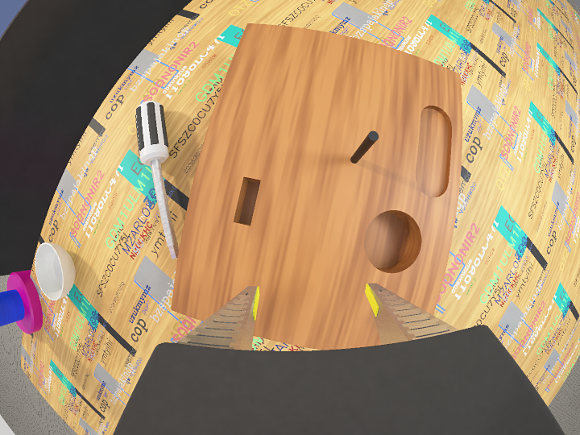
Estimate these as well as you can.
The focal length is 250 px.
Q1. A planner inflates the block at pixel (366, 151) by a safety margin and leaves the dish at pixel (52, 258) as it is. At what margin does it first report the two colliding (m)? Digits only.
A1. 0.149

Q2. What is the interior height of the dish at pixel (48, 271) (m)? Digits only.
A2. 0.024

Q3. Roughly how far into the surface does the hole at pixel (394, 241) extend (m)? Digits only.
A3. 0.020

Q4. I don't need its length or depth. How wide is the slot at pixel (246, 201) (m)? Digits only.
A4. 0.011

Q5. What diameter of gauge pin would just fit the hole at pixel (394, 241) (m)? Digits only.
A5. 0.039

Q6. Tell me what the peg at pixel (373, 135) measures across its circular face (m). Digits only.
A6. 0.005

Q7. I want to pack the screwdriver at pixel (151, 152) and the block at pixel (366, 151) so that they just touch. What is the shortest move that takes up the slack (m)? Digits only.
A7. 0.015

